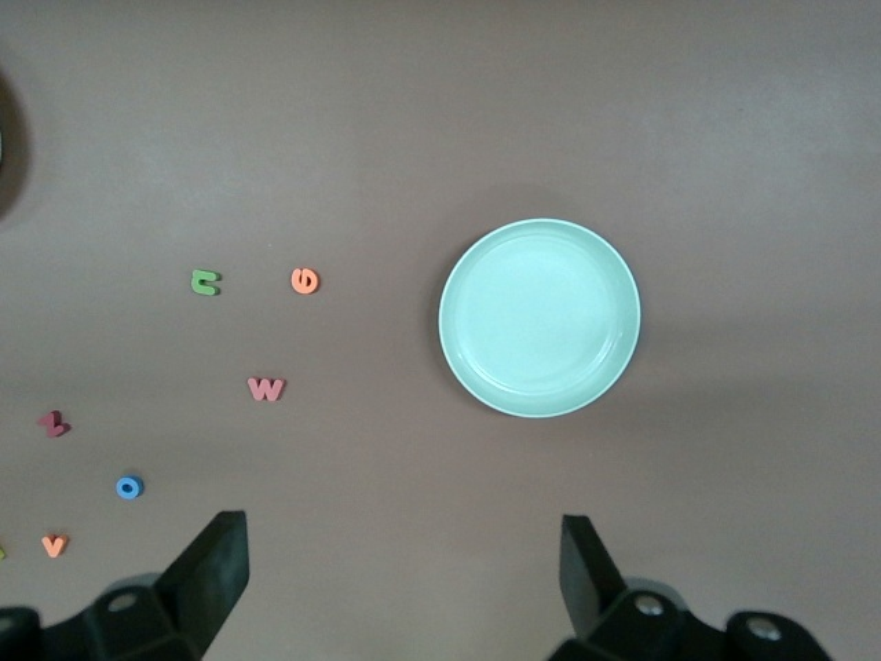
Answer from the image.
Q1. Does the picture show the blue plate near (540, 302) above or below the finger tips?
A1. Above.

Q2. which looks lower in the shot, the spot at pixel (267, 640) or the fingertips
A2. The spot at pixel (267, 640).

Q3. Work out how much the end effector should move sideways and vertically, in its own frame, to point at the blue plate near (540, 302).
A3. Right: 4.4 in / up: 1.8 in.

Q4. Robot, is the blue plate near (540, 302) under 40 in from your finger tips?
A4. Yes.

